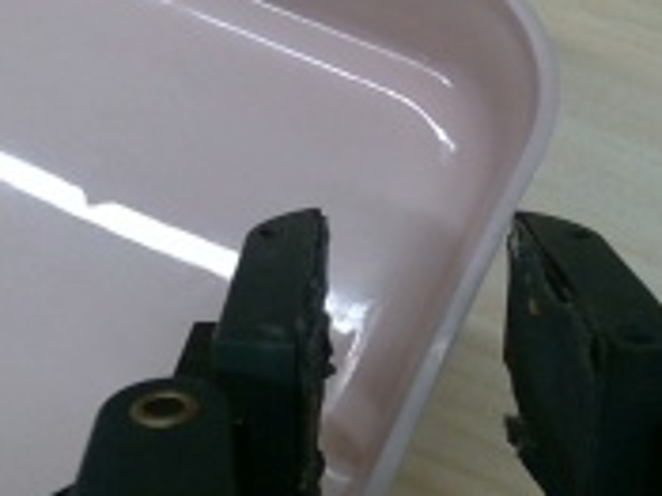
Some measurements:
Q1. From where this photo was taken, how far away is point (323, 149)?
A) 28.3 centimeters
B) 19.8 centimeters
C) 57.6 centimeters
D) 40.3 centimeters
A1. B) 19.8 centimeters

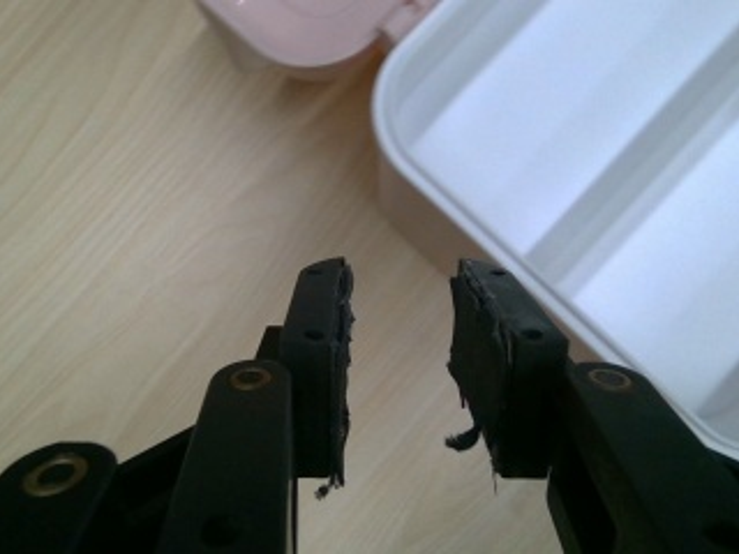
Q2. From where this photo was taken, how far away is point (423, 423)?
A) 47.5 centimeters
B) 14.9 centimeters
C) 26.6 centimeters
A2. C) 26.6 centimeters

